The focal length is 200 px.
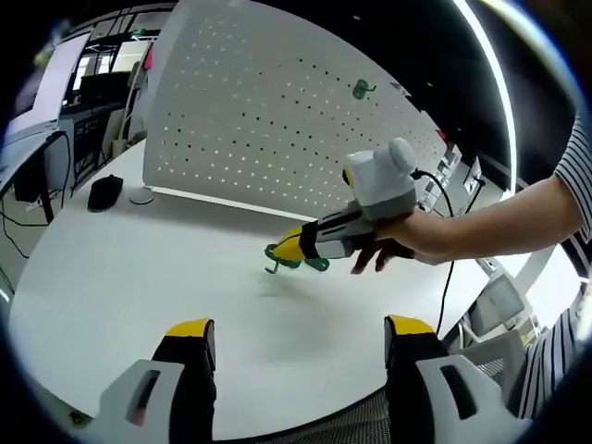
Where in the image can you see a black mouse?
(104, 191)

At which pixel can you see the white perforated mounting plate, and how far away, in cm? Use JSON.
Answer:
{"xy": [268, 111], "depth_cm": 28.9}

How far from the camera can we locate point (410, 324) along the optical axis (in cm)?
8.2

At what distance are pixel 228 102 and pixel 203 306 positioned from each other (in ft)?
0.991

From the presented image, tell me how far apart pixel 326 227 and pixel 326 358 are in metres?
0.161

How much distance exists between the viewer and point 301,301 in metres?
0.256

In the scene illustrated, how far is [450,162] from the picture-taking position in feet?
10.749

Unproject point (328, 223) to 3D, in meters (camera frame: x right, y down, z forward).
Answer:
(0.038, -0.006, 0.240)

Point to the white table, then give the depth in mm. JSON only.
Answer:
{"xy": [139, 277], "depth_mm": 170}

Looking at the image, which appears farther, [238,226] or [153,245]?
[238,226]

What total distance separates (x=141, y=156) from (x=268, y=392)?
581 mm

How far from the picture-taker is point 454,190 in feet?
11.952

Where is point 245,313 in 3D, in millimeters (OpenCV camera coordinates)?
(-60, 98, 206)

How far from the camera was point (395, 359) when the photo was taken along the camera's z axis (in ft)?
0.204

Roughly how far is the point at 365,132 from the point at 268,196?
246 millimetres

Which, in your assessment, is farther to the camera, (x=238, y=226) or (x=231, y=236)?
(x=238, y=226)

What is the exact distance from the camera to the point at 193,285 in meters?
0.203

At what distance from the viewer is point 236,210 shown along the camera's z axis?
0.373m

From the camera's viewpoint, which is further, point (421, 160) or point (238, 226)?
point (421, 160)

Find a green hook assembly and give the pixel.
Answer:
(280, 261)

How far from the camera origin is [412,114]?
0.351m
